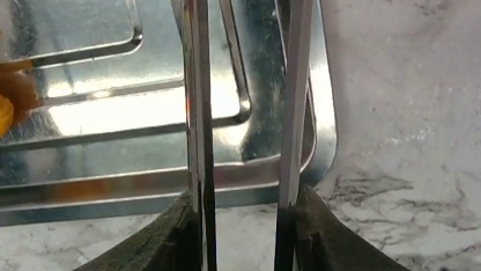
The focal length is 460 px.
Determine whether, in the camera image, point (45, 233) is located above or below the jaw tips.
Point (45, 233) appears below the jaw tips in the camera image.
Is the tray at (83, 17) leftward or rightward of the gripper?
Looks like left.
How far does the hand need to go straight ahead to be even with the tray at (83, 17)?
Estimated 10.2 cm.
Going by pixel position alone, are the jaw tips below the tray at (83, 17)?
Yes.
